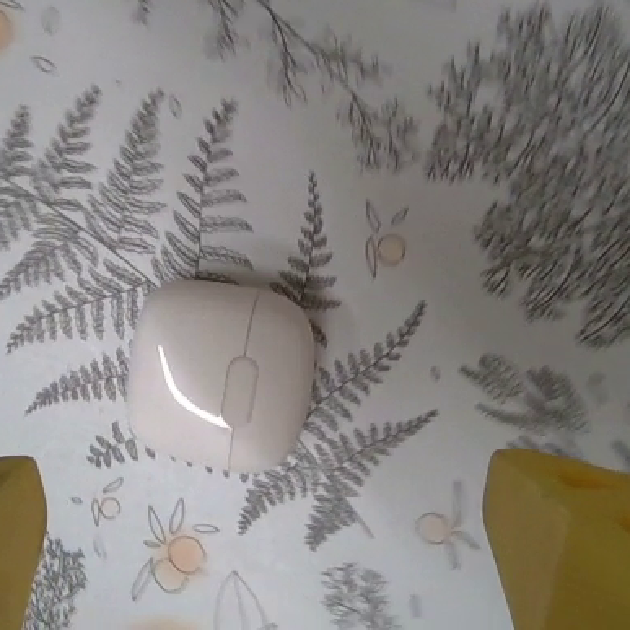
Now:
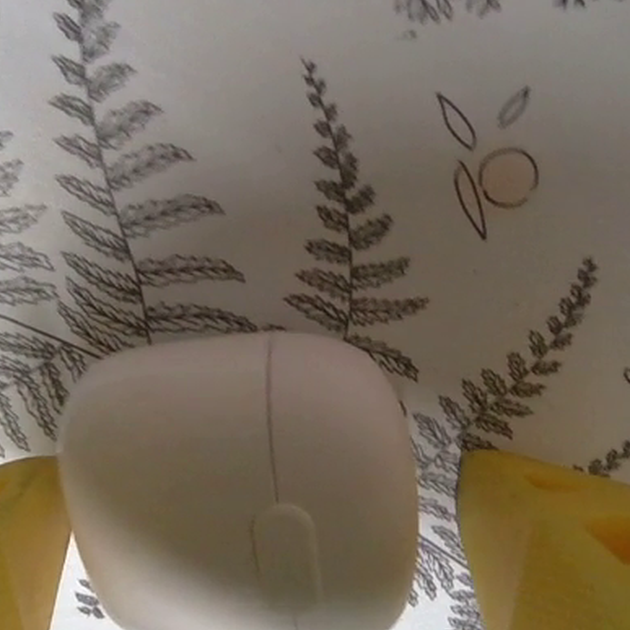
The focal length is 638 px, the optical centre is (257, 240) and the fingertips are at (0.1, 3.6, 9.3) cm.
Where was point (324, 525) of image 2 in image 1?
[263, 378]
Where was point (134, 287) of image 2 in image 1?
[195, 258]
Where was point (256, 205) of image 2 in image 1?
[269, 234]
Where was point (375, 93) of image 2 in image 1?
[338, 195]
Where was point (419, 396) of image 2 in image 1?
[325, 357]
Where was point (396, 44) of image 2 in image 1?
[353, 175]
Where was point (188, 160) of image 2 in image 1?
[243, 201]
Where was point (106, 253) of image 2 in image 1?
[188, 236]
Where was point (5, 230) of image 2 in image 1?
[141, 211]
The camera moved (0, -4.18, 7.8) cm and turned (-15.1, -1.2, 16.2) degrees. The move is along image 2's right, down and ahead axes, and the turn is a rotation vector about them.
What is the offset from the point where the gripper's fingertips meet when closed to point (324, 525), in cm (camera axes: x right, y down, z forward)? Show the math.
Match in image 1: (263, 378)
Lens distortion: small
Without the rotation = (263, 378) rotated by (15.1, 1.2, -16.2) degrees = (290, 201)
Disparity in y = 201 - 525 = -324 px
Pixels from centre = 201 - 240 = -39 px
Depth = (focal length * move down - pixels from centre * move ahead) / disparity = (638 * (-4.18) - (-39) * 7.8) / (-324) = (-2666.84 - (-304.2)) / (-324) = -2362.64 / (-324) = 7.3 cm
Right of the camera = (x - centre x) * depth / focal length = (324 - 257) * 7.3 / 638 = 0.8 cm
Down from the camera = (y - centre y) * depth / focal length = (525 - 240) * 7.3 / 638 = 3.3 cm
From the fingertips = (right, down, depth) - fingertips = (0.8, 3.3, 7.3) - (0.1, 3.6, 9.3) = (0.7, -0.3, -2.0) cm
If I closed now, would that point be between the fingertips? maybe
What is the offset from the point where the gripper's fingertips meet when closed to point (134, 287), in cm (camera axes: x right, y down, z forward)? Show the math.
Match in image 1: (195, 258)
Lens distortion: small
Without the rotation = (195, 258) rotated by (15.1, 1.2, -16.2) degrees = (191, 105)
Disparity in y = 105 - 287 = -182 px
Pixels from centre = 105 - 240 = -135 px
Depth = (focal length * move down - pixels from centre * move ahead) / disparity = (638 * (-4.18) - (-135) * 7.8) / (-182) = (-2666.84 - (-1053)) / (-182) = -1613.84 / (-182) = 8.9 cm
Right of the camera = (x - centre x) * depth / focal length = (134 - 257) * 8.9 / 638 = -1.7 cm
Down from the camera = (y - centre y) * depth / focal length = (287 - 240) * 8.9 / 638 = 0.7 cm
From the fingertips = (right, down, depth) - fingertips = (-1.7, 0.7, 8.9) - (0.1, 3.6, 9.3) = (-1.8, -2.9, -0.4) cm
If I closed now, would that point be between the fingertips? no
